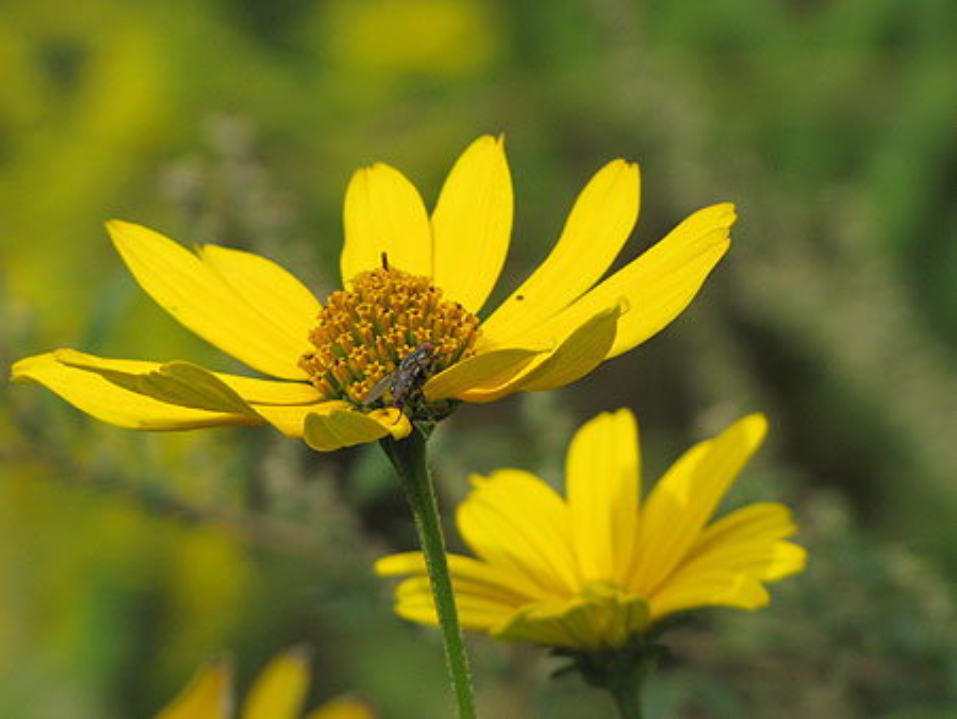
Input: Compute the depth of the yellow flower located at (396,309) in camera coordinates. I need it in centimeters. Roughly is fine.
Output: 19 cm
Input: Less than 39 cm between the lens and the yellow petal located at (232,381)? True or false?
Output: true
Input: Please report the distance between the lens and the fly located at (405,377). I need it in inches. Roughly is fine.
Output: 7 in
